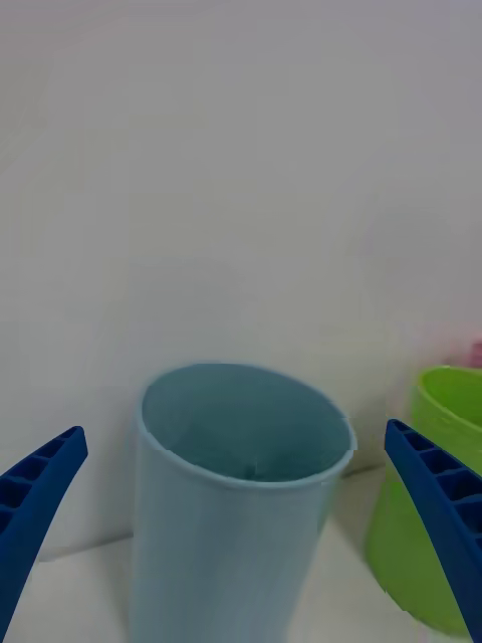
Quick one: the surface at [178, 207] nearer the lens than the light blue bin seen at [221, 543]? Nope
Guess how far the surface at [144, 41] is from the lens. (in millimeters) About 273 millimeters.
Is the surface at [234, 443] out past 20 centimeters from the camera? Yep
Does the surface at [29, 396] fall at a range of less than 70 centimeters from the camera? Yep
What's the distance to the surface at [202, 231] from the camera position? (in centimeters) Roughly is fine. Somewhere near 34 centimeters.
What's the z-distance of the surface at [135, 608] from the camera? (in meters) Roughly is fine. Looks like 0.32 meters.
